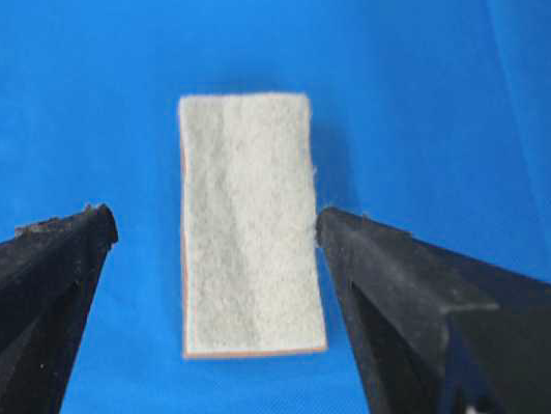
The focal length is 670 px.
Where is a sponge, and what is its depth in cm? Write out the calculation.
Pixel: (249, 274)
Edges: (247, 95), (255, 355)
Size in pixels = √((255 - 247)² + (355 - 95)²) = 260 px
Physical size ≈ 11.0 cm
Distance = focal length · physical size / size in pixels = 670 · 11.0 / 260 = 28.3 cm
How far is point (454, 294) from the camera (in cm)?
8.8
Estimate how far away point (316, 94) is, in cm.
31.6
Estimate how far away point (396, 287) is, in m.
0.102
